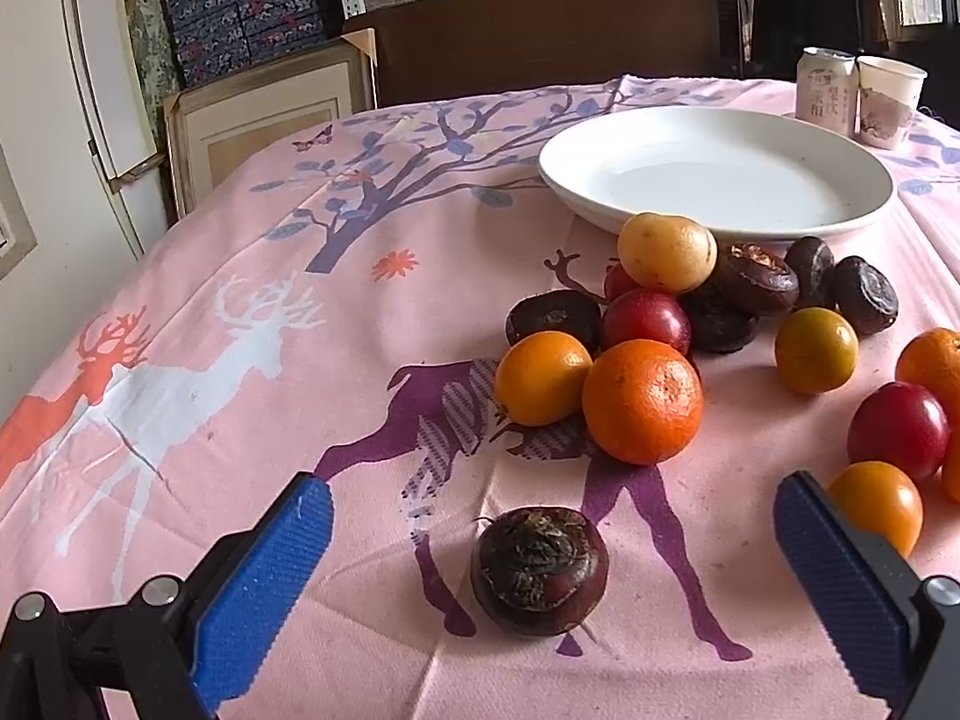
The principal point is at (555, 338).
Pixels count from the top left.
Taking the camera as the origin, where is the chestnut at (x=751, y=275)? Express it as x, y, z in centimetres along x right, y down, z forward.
(8.7, -2.3, 22.3)
